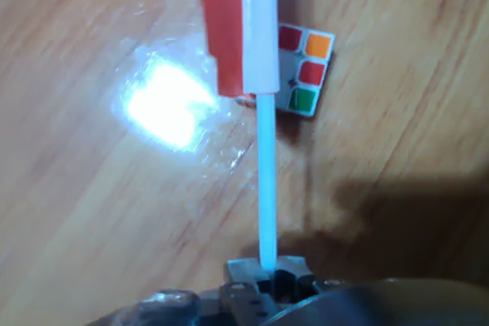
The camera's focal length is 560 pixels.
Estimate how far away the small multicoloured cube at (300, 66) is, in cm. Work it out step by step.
Physical span ~ 5.5 cm
Edge pixels: (291, 112), (308, 29)
Span in pixels = sqrt((308 - 291)**2 + (112 - 29)**2) = 85 px
Depth = focal length * physical span / span in pixels = 560 * 5.5 / 85 = 36.2 cm
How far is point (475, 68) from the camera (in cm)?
40.8
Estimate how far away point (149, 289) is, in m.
0.446
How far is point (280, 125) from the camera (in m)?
0.428
